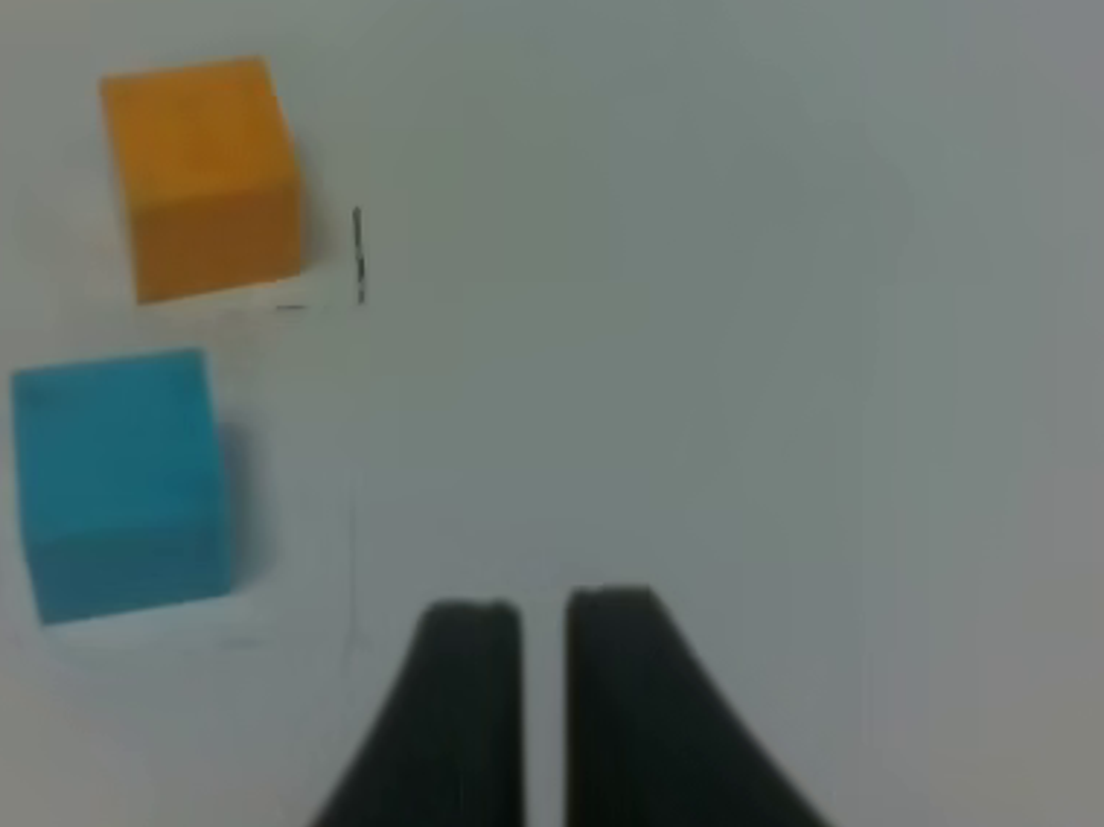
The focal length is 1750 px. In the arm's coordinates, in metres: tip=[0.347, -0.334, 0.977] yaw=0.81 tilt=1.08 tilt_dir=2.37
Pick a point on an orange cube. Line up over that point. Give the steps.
Orange cube: pixel (208, 176)
Where the gripper would land: below the image
Offset right in the image ≈ -0.057 m
Offset up in the image ≈ 0.218 m
Image right, in the arm's axes = (cos(yaw), sin(yaw)) = (cos(0.81), sin(0.81)) = (0.689, 0.724)
Image up, in the arm's axes = (-sin(yaw), cos(yaw)) = (-0.724, 0.689)
Move = offset right × image right + offset up × image up = -0.057 × (0.689, 0.724) + 0.218 × (-0.724, 0.689) = (-0.197, 0.109) m
New position = tip + move = (0.347, -0.334) + (-0.197, 0.109) = (0.150, -0.225) m
Length of the move = √((-0.197)² + 0.109²) = 0.225 m
Lined up before the move (within 0.02 m)? 0.225 ≥ 0.02, so no
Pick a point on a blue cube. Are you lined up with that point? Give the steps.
Blue cube: pixel (129, 484)
Where the gripper would land: below the image
Offset right in the image ≈ -0.067 m
Offset up in the image ≈ 0.137 m
Image right, in the arm's axes = (cos(yaw), sin(yaw)) = (cos(0.81), sin(0.81)) = (0.689, 0.724)
Image up, in the arm's axes = (-sin(yaw), cos(yaw)) = (-0.724, 0.689)
Move = offset right × image right + offset up × image up = -0.067 × (0.689, 0.724) + 0.137 × (-0.724, 0.689) = (-0.145, 0.046) m
New position = tip + move = (0.347, -0.334) + (-0.145, 0.046) = (0.202, -0.288) m
Length of the move = √((-0.145)² + 0.046²) = 0.152 m
Lined up (within 0.02 m)? 0.152 ≥ 0.02, so no
